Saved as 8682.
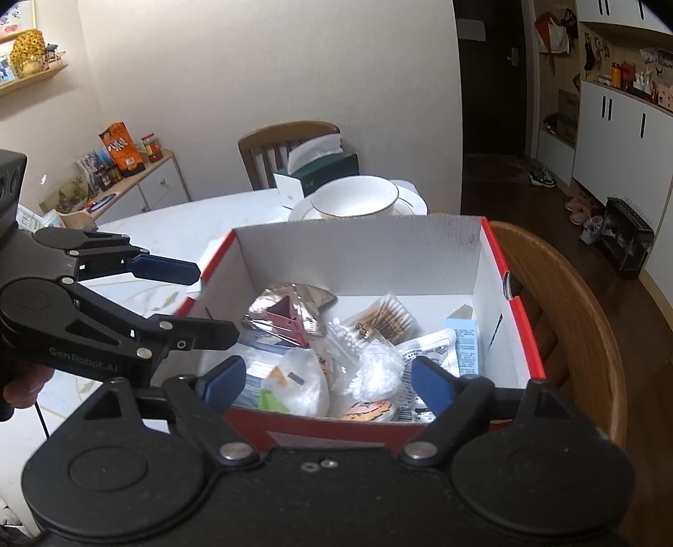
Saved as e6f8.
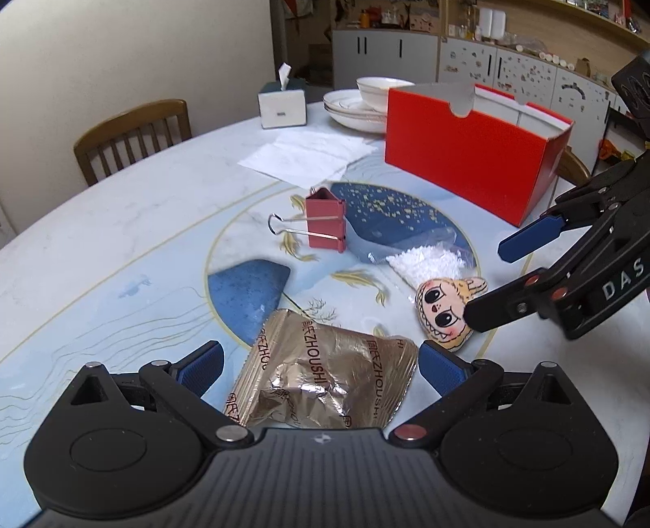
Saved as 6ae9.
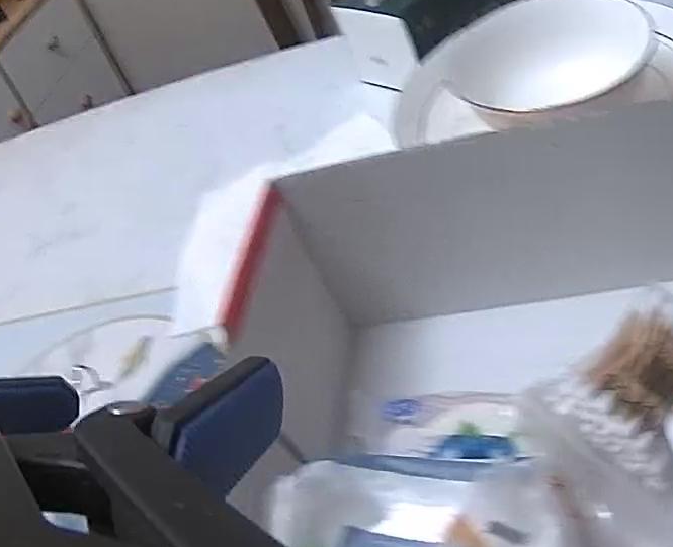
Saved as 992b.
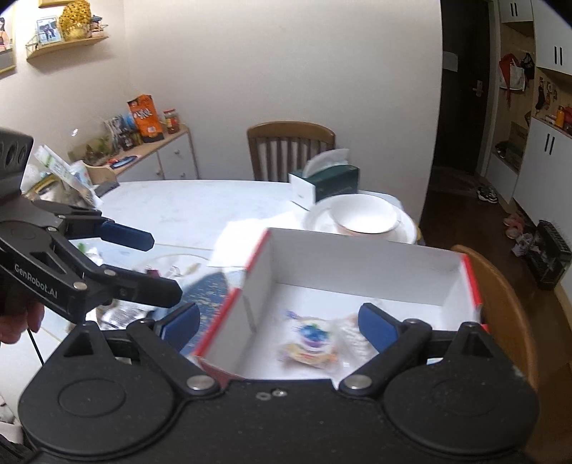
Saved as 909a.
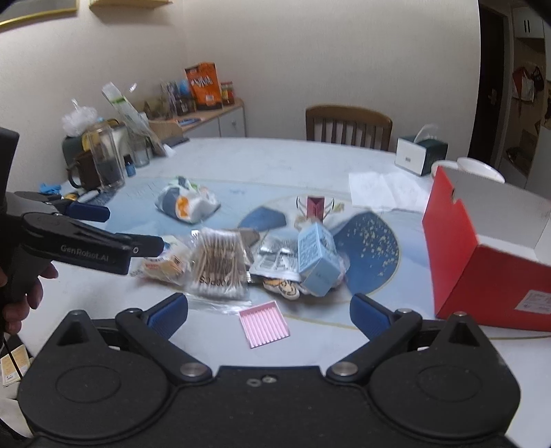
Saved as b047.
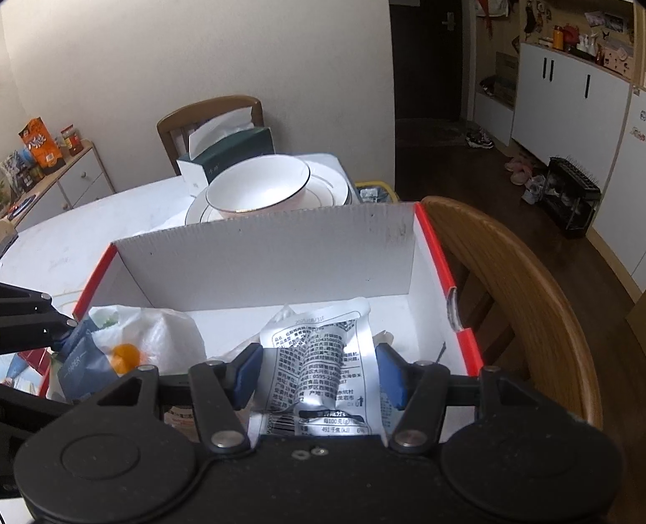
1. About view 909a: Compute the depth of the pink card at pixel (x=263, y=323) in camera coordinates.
256 millimetres
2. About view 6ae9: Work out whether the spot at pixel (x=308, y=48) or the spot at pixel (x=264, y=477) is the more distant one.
the spot at pixel (x=308, y=48)
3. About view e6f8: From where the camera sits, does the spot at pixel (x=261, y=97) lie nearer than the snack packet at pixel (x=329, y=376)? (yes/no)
no
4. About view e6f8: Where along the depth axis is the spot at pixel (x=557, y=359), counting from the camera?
173 millimetres
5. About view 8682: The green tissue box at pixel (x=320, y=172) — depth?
537 millimetres
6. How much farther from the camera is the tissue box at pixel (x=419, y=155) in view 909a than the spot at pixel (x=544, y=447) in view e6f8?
470 millimetres
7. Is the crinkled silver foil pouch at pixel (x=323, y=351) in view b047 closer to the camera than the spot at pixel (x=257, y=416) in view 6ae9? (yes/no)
no
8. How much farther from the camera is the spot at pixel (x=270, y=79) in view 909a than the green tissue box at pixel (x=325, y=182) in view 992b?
640 millimetres
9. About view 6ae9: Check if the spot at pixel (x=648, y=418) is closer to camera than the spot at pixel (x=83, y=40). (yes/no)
yes
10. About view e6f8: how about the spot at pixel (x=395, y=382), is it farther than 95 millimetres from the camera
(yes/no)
yes
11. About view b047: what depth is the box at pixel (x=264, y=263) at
268 millimetres
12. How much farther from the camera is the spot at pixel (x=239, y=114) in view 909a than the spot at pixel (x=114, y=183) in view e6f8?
874 millimetres
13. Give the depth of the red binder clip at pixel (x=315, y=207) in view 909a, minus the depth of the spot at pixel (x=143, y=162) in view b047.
-806 millimetres
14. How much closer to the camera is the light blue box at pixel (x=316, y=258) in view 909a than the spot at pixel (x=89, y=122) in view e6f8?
504 millimetres
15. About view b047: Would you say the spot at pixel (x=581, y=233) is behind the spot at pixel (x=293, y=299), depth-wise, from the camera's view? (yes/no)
yes
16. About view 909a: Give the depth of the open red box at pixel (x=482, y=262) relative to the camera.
178 millimetres
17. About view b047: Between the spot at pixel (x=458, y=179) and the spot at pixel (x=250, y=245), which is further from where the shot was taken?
the spot at pixel (x=458, y=179)
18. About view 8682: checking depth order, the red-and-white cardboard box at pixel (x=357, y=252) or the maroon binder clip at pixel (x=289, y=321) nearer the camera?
the maroon binder clip
